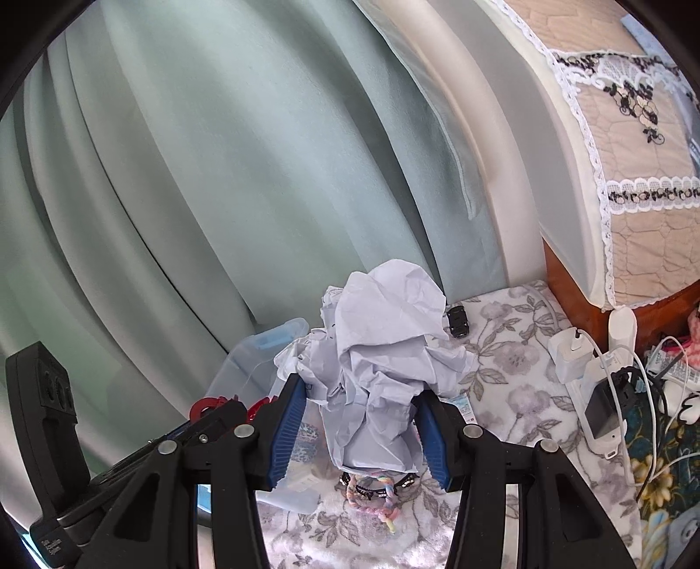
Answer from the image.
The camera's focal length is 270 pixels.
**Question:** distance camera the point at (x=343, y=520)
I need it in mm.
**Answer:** 282mm

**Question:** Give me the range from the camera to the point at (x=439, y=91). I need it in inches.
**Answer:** 9.4in

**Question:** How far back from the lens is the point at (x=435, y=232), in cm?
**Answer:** 39.5cm

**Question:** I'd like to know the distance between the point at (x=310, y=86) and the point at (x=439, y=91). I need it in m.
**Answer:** 0.166m

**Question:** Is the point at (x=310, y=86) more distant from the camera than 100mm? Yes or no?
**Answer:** Yes

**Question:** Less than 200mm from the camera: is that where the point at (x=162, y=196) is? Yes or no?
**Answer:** No

